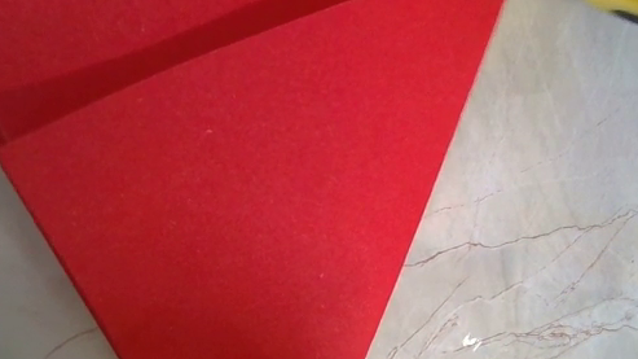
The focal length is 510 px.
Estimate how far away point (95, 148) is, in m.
0.062
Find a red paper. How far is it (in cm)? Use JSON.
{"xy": [228, 208], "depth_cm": 7.4}
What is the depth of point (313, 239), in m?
0.084
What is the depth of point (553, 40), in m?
0.113
